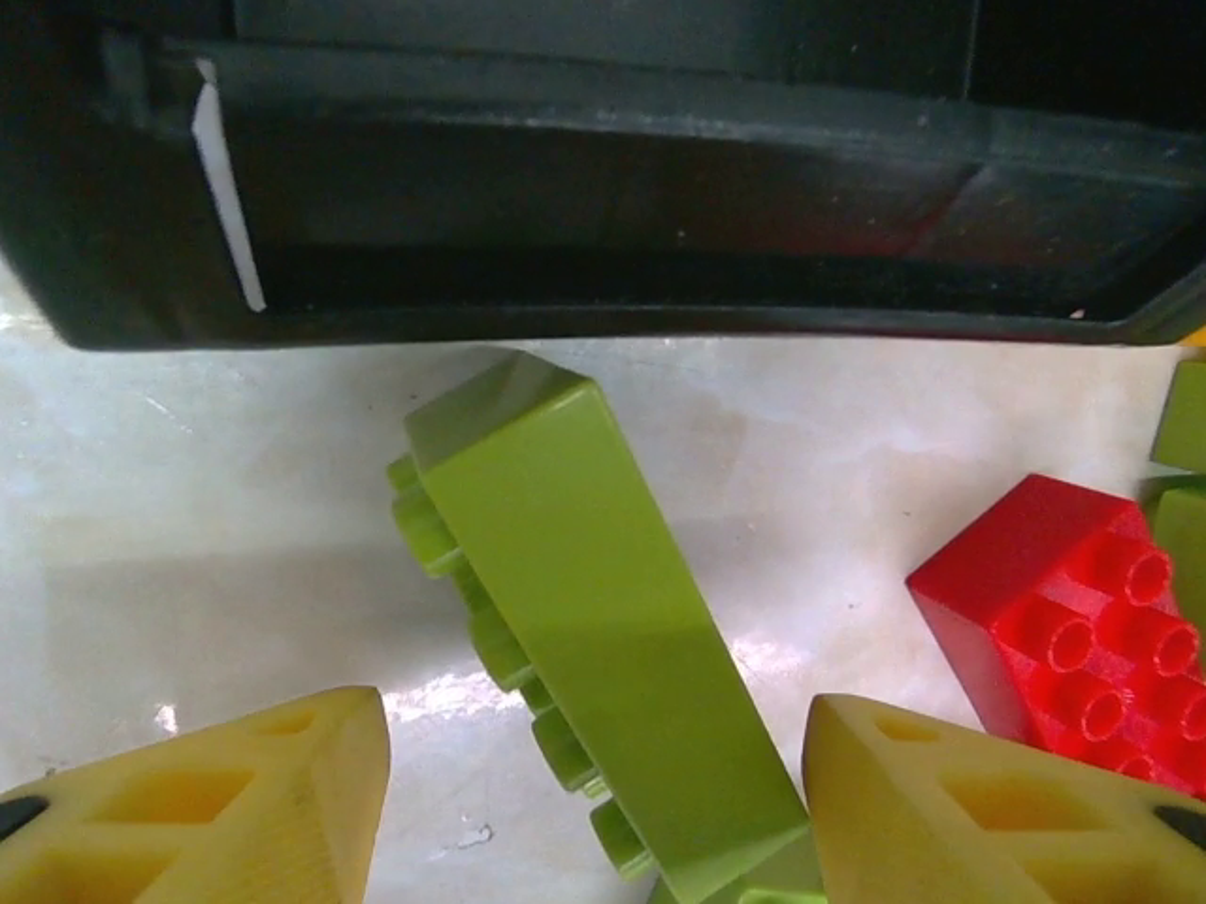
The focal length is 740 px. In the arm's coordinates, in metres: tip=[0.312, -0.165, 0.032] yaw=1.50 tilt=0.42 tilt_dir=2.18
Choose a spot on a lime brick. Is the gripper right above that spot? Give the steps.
Lime brick: pixel (603, 622)
Spot straight below the gripper: (597, 728)
Error right in the image: about -0.003 m
Error up in the image: about 0.021 m
Image right, in the arm's axes = (cos(yaw), sin(yaw)) = (cos(1.50), sin(1.50)) = (0.071, 0.997)
Image up, in the arm's axes = (-sin(yaw), cos(yaw)) = (-0.997, 0.071)
Move = error right * image right + error up * image up = -0.003 * (0.071, 0.997) + 0.021 * (-0.997, 0.071) = (-0.021, -0.002) m
Target = tip + move = (0.312, -0.165) + (-0.021, -0.002) = (0.291, -0.167) m
Distance to move = sqrt((-0.021)^2 + (-0.002)^2) = 0.021 m
Lined up (within 0.02 m)? 0.021 >= 0.02, so no
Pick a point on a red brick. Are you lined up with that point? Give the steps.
Red brick: pixel (1075, 631)
Spot straight below the gripper: (597, 728)
Error right in the image: about 0.077 m
Error up in the image: about 0.003 m
Image right, in the arm's axes = (cos(yaw), sin(yaw)) = (cos(1.50), sin(1.50)) = (0.071, 0.997)
Image up, in the arm's axes = (-sin(yaw), cos(yaw)) = (-0.997, 0.071)
Move = error right * image right + error up * image up = 0.077 * (0.071, 0.997) + 0.003 * (-0.997, 0.071) = (0.002, 0.077) m
Target = tip + move = (0.312, -0.165) + (0.002, 0.077) = (0.314, -0.088) m
Distance to move = sqrt(0.002^2 + 0.077^2) = 0.077 m
Lined up (within 0.02 m)? 0.077 >= 0.02, so no
